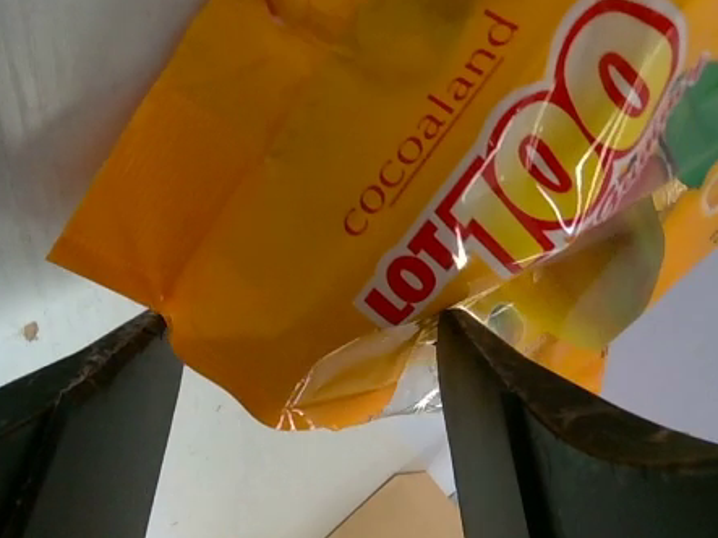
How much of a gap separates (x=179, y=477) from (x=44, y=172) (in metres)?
0.183

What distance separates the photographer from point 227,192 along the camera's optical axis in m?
0.123

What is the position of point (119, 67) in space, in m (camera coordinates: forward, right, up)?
(0.119, -0.046, 0.039)

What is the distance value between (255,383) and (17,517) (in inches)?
2.16

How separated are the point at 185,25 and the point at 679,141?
0.102 m

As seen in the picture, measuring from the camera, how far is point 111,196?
0.397 feet

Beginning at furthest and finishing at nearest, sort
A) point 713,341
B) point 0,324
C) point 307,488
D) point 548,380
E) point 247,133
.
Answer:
point 713,341
point 307,488
point 0,324
point 247,133
point 548,380

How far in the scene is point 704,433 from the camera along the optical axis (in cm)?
61.0

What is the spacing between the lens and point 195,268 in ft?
0.415

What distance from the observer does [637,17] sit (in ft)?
0.317

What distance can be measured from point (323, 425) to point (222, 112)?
0.068m

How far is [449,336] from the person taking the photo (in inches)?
4.99

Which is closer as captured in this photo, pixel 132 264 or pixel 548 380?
pixel 548 380

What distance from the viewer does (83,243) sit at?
12.2 centimetres

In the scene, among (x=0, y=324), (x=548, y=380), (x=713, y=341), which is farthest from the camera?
(x=713, y=341)

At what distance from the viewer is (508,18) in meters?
0.098

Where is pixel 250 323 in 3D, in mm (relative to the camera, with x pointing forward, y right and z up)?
(119, -20, -10)

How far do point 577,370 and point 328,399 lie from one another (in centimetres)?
8.9

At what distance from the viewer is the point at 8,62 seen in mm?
105

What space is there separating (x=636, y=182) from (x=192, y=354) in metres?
0.093

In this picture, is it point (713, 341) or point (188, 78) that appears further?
point (713, 341)

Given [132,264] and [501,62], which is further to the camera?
[132,264]

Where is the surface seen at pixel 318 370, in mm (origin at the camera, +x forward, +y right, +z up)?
(121, -8, -19)
